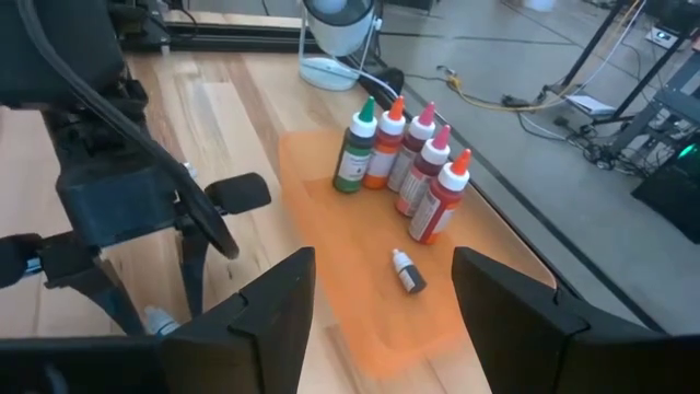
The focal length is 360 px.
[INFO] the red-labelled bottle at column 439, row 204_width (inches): 1.2
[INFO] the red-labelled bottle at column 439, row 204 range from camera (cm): 35.7
